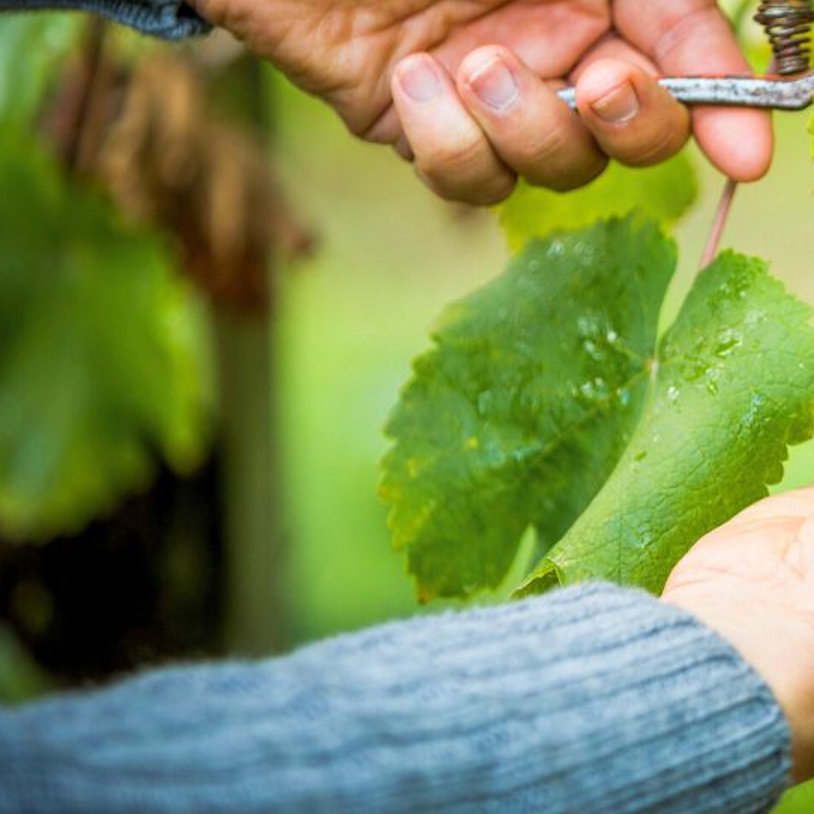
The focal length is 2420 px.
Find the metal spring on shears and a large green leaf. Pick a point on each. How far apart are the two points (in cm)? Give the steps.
Metal spring on shears: pixel (787, 14), depth ≈ 65.4 cm
Large green leaf: pixel (581, 409), depth ≈ 66.3 cm
Offset in the image plane ≈ 12.1 cm
Depth offset = 66.3 - 65.4 = 0.9 cm
Distance = √(offset in the image plane² + depth offset²) = √(12.1² + 0.9²) = 12.1 cm
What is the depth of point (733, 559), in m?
0.602
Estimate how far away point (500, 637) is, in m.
0.572
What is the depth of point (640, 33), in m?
0.725
